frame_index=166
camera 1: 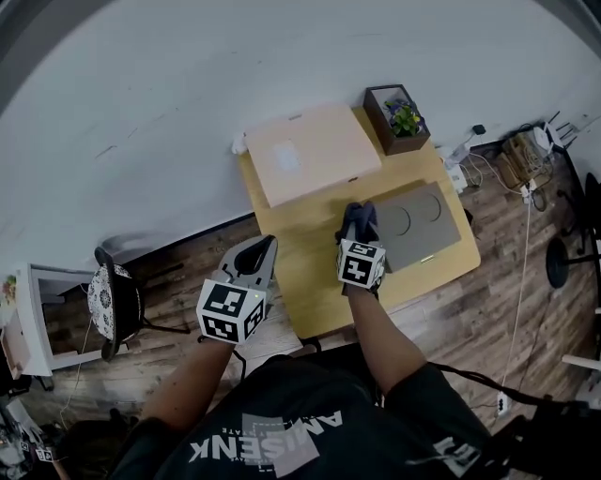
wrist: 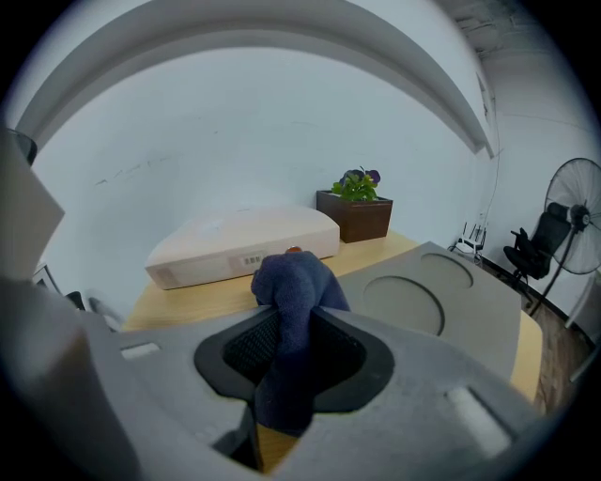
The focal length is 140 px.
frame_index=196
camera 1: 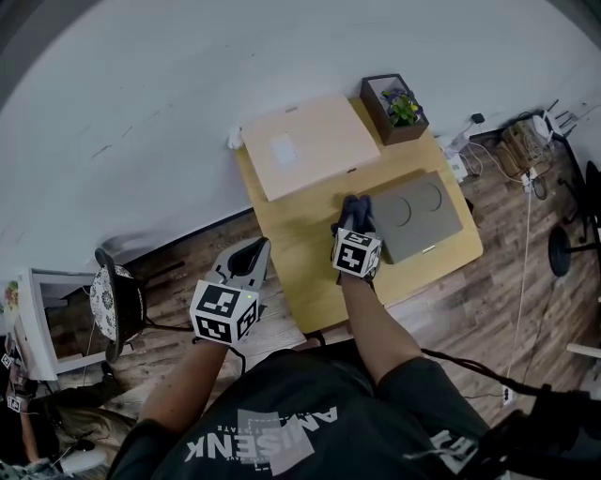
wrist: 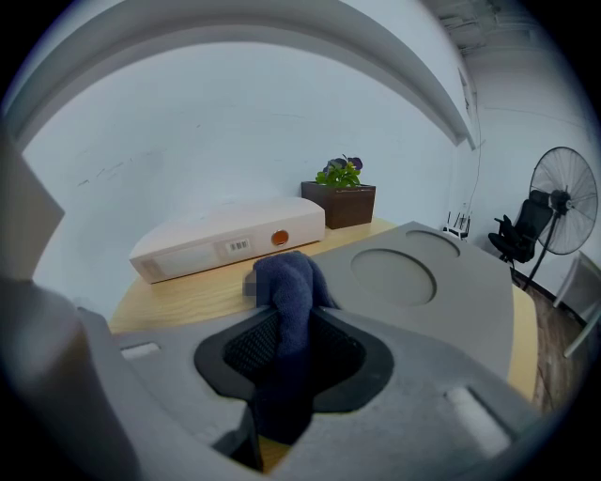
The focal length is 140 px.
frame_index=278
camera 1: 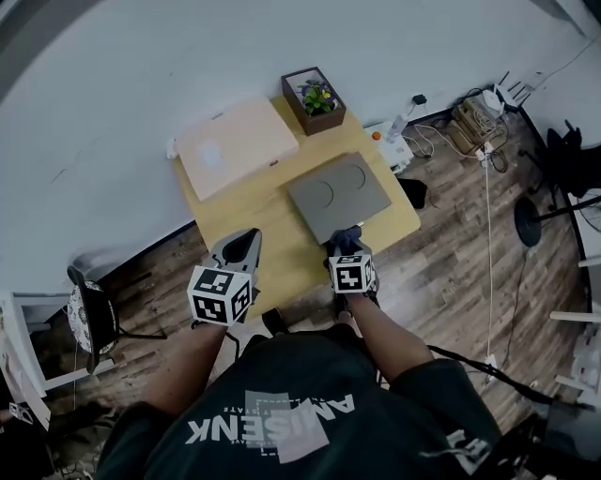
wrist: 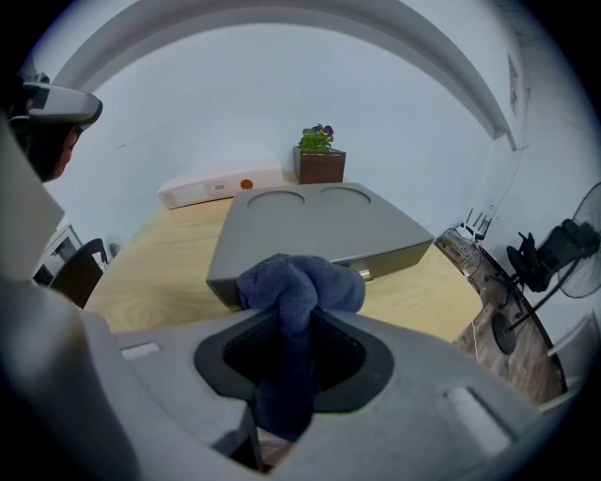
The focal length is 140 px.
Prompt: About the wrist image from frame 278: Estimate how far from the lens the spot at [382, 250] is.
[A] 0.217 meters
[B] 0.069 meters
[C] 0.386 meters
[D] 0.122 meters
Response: [D] 0.122 meters

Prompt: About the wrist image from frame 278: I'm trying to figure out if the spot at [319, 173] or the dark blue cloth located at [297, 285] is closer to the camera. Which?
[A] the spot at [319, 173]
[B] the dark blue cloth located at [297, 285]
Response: [B] the dark blue cloth located at [297, 285]

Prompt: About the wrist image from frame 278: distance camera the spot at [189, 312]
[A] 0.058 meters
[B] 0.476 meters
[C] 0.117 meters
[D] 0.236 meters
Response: [C] 0.117 meters

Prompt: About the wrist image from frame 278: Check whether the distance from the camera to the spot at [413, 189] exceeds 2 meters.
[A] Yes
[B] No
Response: [B] No

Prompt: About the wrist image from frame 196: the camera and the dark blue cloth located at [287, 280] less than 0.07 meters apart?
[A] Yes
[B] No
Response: [B] No

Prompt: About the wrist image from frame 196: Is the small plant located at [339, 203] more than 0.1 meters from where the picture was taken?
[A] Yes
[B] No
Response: [A] Yes

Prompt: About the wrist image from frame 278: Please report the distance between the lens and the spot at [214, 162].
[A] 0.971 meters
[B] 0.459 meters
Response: [B] 0.459 meters

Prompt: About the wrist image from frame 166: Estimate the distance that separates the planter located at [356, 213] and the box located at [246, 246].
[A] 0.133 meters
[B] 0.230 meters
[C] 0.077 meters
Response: [B] 0.230 meters

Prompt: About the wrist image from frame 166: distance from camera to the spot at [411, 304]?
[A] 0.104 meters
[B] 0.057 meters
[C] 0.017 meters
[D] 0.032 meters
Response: [A] 0.104 meters

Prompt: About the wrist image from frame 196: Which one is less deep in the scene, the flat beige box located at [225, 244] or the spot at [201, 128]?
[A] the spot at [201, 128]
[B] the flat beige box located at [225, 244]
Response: [B] the flat beige box located at [225, 244]

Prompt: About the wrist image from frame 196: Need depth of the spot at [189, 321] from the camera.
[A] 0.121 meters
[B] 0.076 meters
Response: [A] 0.121 meters

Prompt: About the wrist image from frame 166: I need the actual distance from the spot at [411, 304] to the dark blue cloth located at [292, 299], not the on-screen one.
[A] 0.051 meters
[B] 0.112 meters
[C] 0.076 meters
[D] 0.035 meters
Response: [B] 0.112 meters

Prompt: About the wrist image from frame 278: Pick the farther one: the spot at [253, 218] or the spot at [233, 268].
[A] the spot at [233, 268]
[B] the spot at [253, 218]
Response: [B] the spot at [253, 218]

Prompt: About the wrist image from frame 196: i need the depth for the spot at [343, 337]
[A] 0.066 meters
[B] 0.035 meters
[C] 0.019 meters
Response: [A] 0.066 meters

